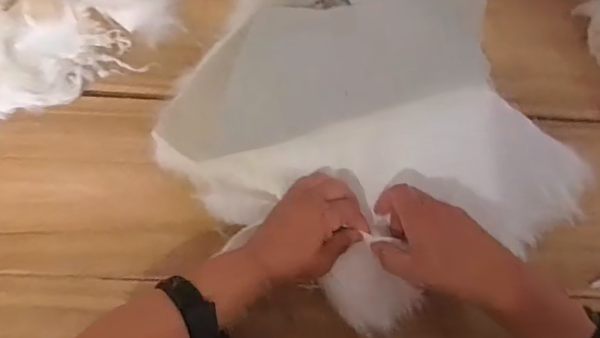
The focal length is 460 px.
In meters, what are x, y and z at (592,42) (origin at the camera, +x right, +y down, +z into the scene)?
(0.334, -0.147, 0.561)

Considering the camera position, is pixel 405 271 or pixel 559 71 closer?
pixel 405 271

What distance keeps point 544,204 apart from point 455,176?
9.2 cm

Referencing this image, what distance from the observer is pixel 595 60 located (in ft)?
1.82

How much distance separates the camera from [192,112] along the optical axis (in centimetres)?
46.3

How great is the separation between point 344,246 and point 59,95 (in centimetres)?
33.9

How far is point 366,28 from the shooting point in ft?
1.65

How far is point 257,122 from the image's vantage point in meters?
0.47

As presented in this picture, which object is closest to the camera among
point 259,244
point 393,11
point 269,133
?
point 259,244

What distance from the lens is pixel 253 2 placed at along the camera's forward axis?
0.49m

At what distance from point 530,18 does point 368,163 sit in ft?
0.86

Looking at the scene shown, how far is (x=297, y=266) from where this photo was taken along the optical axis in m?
0.41

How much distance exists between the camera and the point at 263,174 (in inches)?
18.59

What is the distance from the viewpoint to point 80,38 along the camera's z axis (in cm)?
48.1

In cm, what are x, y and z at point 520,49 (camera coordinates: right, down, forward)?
(25.2, -13.9, 55.2)

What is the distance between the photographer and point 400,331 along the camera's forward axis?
456 mm

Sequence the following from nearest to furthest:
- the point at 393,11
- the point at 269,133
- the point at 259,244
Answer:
1. the point at 259,244
2. the point at 269,133
3. the point at 393,11

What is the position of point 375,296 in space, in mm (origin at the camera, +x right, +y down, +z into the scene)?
(71, 122, 455)

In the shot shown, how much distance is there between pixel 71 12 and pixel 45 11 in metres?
0.03

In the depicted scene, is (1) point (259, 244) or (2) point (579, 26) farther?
(2) point (579, 26)

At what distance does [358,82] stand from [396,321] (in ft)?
0.78

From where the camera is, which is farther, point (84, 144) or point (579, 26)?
point (579, 26)

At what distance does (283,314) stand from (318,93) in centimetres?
22.5
